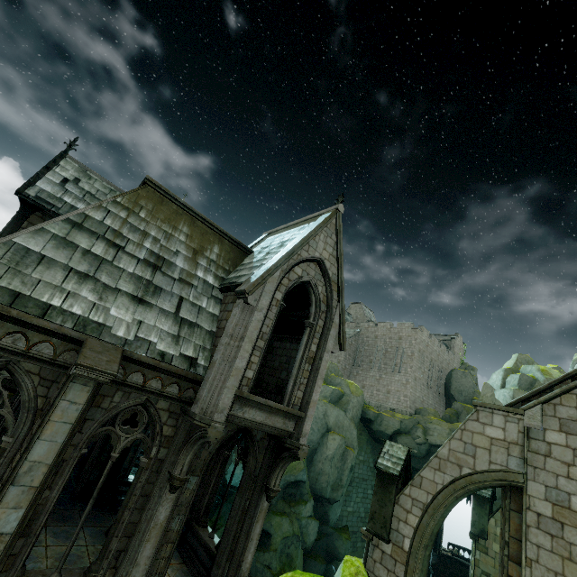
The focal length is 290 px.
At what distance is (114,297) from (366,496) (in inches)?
1375

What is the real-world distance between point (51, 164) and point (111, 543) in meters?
12.8

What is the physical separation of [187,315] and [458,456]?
11.3 metres

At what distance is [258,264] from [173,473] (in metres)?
7.16

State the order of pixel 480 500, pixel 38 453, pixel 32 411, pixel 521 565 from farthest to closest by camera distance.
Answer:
pixel 480 500
pixel 521 565
pixel 32 411
pixel 38 453

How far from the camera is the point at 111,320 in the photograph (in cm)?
791

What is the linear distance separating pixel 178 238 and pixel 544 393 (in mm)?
14528

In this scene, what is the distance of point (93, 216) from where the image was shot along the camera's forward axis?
29.1 feet

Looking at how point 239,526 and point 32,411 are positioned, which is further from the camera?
point 239,526

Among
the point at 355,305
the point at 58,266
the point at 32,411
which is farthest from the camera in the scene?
the point at 355,305

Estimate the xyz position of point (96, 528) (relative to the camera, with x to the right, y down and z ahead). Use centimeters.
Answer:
(-730, 912, 1095)

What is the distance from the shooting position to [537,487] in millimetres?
9195

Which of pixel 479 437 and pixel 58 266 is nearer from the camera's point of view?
pixel 58 266

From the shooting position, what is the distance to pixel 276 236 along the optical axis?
1446 centimetres

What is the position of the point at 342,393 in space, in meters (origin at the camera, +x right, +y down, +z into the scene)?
(5.82, 11.39, 31.30)

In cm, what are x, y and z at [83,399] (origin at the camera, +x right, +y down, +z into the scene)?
(-492, 267, 693)

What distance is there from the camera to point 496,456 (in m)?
10.1

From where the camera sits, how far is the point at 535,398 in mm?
10422

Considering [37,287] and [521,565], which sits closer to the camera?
[37,287]

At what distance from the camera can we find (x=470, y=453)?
35.0 ft

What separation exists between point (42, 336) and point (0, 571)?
15.7 ft

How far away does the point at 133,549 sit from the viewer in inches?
304

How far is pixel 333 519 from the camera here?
89.8 ft
